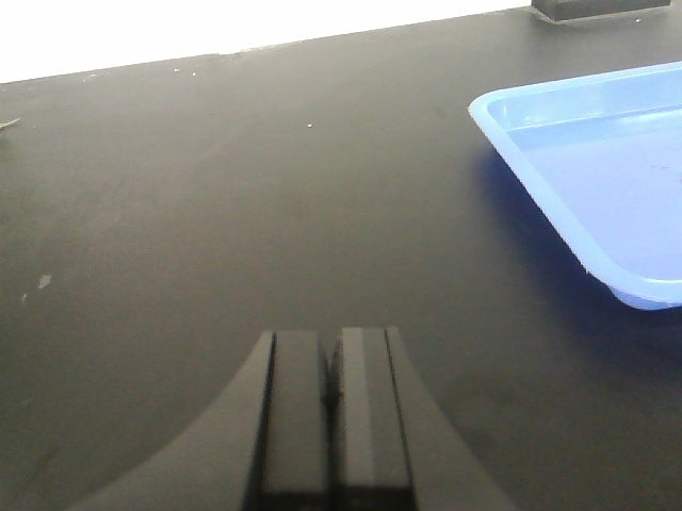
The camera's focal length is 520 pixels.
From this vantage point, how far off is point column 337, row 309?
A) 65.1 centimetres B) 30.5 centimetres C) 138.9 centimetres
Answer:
B
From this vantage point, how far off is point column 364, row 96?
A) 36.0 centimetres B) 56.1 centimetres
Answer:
B
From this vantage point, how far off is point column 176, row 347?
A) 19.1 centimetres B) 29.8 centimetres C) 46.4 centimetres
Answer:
B
